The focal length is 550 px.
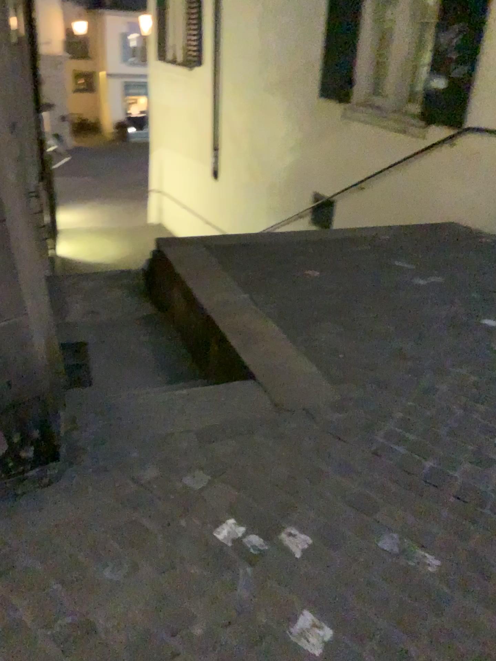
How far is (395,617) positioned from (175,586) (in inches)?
23.4

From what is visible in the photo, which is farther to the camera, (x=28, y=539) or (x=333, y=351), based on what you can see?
(x=333, y=351)

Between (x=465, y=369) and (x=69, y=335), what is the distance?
262cm

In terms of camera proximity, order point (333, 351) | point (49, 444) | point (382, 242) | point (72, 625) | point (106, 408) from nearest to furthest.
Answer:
1. point (72, 625)
2. point (49, 444)
3. point (106, 408)
4. point (333, 351)
5. point (382, 242)

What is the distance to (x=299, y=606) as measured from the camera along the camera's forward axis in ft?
4.83

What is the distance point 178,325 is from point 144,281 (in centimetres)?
94

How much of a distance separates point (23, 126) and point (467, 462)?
210 centimetres

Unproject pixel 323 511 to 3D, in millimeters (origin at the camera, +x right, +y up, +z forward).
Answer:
(251, -622, 1816)

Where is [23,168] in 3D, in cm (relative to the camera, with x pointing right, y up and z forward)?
(-79, 55, 195)

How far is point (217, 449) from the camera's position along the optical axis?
6.93 feet

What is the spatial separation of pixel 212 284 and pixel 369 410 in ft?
5.35

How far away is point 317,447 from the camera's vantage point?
2.14 meters

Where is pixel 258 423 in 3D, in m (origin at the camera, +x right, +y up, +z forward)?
(0.05, -0.42, 2.28)

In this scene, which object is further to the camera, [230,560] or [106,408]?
[106,408]

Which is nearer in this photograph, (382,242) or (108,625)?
(108,625)

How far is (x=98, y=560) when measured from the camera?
5.09 feet

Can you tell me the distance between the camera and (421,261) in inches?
167

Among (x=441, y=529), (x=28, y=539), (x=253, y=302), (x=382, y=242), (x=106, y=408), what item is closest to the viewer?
(x=28, y=539)

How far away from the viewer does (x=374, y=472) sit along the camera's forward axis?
79.1 inches

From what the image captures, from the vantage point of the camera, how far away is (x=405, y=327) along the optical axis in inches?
124

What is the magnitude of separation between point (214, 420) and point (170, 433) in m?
0.20

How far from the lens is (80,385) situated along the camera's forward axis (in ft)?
9.13

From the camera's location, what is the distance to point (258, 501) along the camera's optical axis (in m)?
1.85
